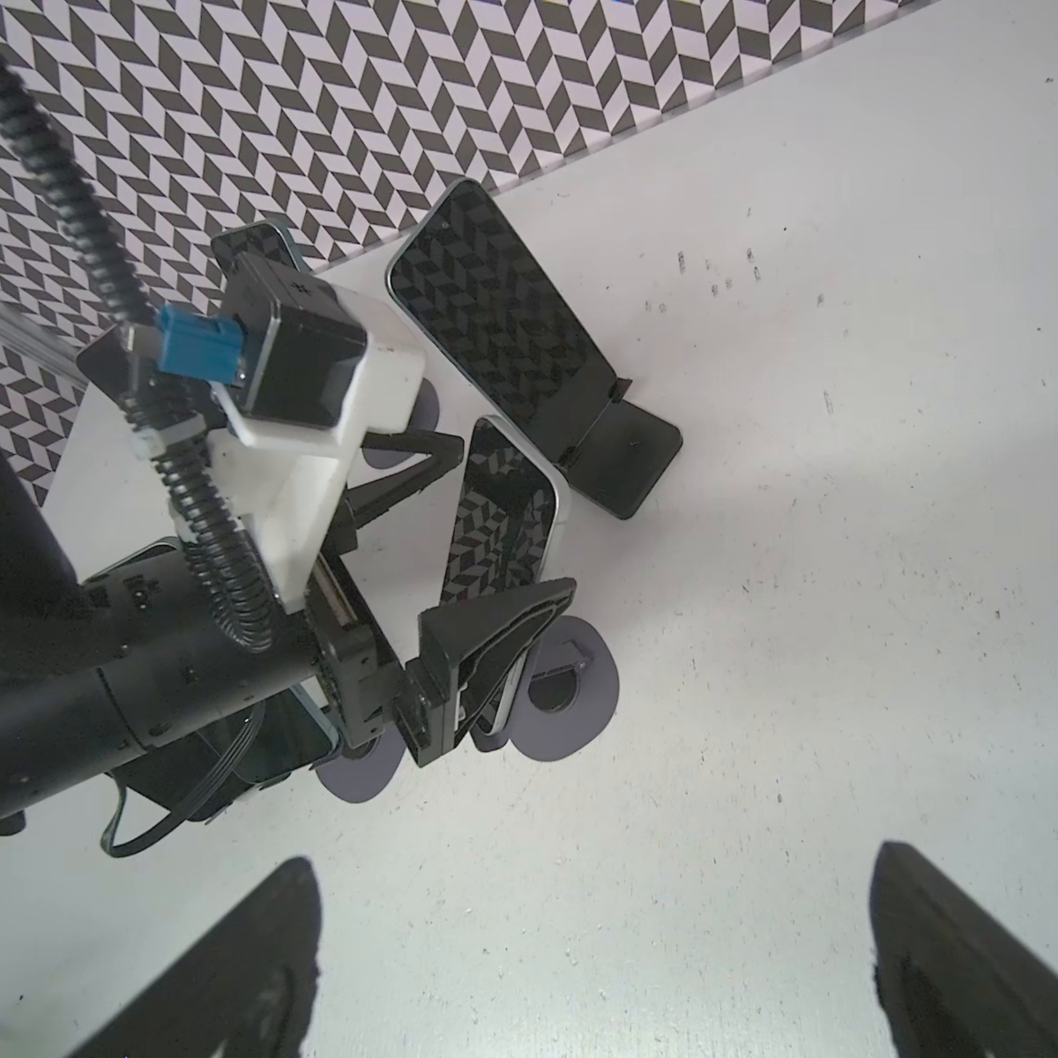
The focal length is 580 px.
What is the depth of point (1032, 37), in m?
0.400
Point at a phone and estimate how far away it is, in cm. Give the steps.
Location: (470, 284)
Edge pixels: (421, 224), (655, 481)
Span in pixels = √((655 - 421)² + (481 - 224)²) = 348 px
True span ≈ 19.6 cm
Depth = focal length · true span / span in pixels = 580 · 19.6 / 348 = 32.7 cm
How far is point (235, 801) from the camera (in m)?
0.437
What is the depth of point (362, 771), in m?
0.404
